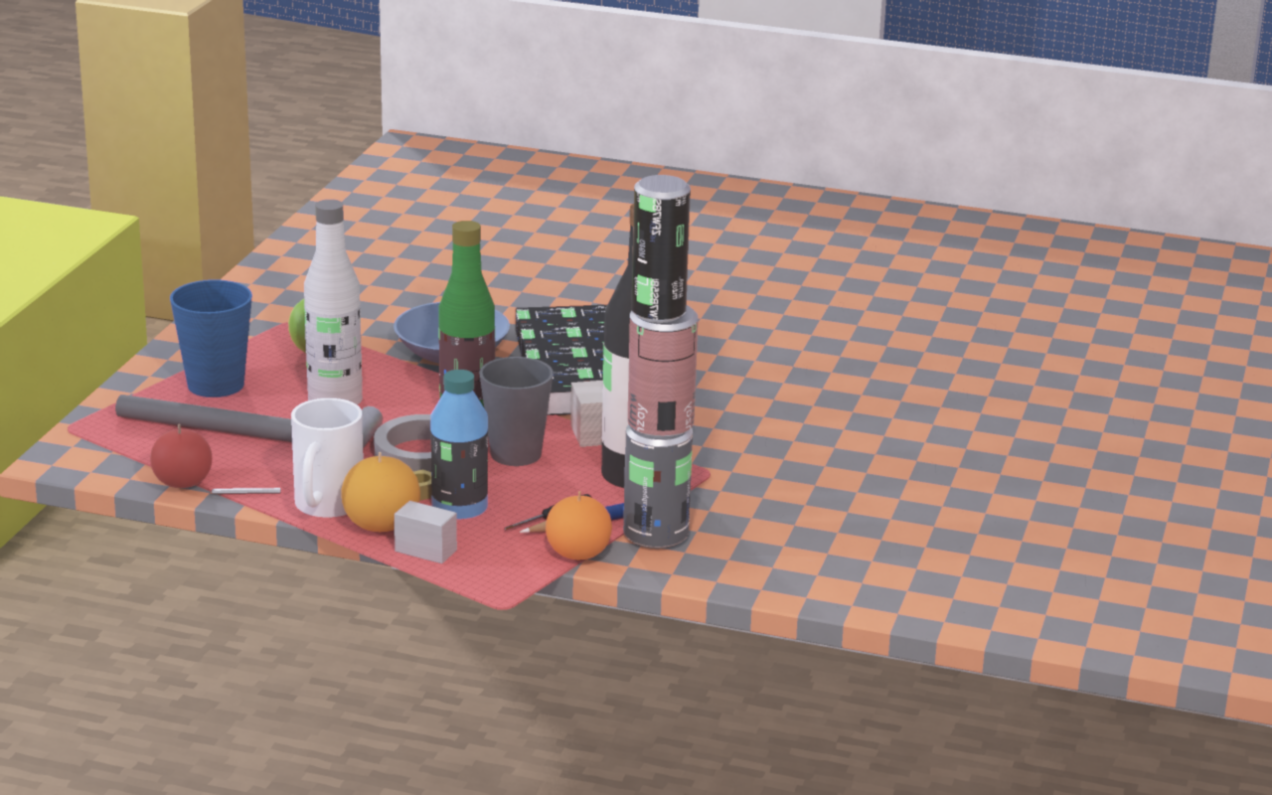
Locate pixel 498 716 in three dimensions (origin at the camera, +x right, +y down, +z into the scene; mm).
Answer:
(-191, 444, 3571)

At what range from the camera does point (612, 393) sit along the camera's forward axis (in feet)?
8.641

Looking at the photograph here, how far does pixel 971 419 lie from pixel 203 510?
2.776 ft

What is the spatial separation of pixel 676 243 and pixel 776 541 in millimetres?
348

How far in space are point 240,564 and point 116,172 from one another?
996mm

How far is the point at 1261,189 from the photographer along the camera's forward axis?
3271mm

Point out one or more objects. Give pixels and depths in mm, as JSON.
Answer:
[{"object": "bottle", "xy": [459, 448], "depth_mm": 2570}]

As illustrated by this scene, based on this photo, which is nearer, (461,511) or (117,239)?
(461,511)

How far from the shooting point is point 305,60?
6.008 meters

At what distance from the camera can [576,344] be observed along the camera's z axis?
9.567ft

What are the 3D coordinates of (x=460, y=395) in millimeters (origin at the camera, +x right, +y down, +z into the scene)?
(-175, -2, 2561)

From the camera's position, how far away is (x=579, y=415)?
274.2 centimetres

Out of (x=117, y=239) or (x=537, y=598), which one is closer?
(x=537, y=598)

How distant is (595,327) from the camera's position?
9.704 ft

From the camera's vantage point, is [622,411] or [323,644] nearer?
[622,411]

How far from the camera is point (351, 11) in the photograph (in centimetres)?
617.8

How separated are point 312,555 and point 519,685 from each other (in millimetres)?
486

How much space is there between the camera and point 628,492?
254.8cm
